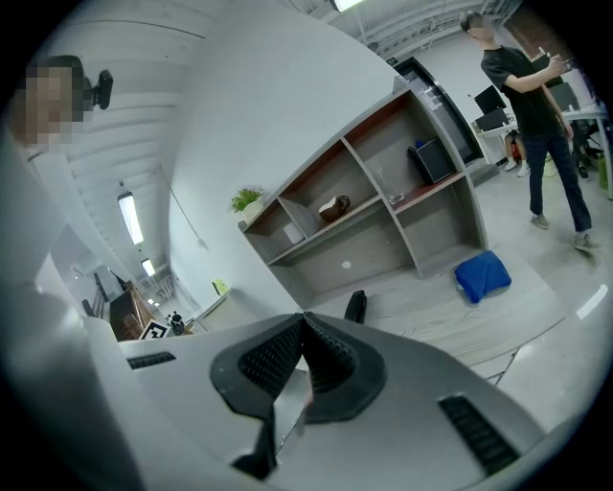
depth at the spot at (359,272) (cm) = 68.1
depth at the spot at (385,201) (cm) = 38.8
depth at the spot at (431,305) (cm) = 32.4
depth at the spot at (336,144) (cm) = 39.0
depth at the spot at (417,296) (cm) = 38.8
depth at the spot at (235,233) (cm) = 102.9
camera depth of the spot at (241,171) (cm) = 75.6
